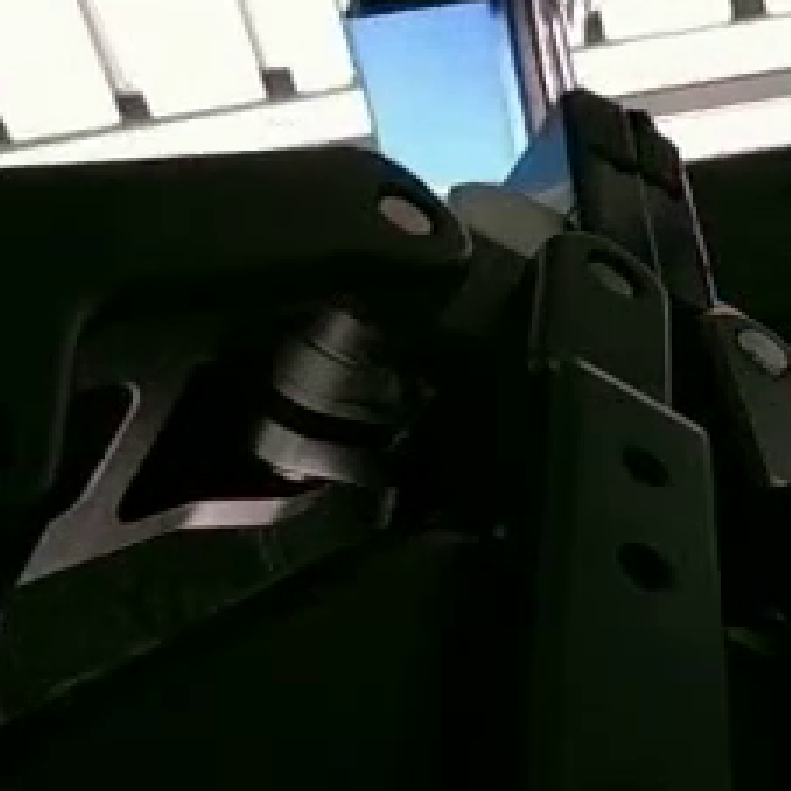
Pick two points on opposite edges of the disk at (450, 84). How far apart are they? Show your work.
Real size ≈ 2.0 cm
Edge pixels: (369, 97), (518, 75)
Size in the image = √((518 - 369)² + (97 - 75)²) = 151 px
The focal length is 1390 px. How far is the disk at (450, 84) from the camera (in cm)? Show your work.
Distance from the camera = focal length × real size / size in the image = 1390 × 2.0 / 151 = 18.4 cm
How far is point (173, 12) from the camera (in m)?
0.346
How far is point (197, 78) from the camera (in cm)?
35.5
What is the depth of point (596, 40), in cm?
34.6
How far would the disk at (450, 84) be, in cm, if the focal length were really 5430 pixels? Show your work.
Distance from the camera = focal length × real size / size in the image = 5430 × 2.0 / 151 = 71.9 cm
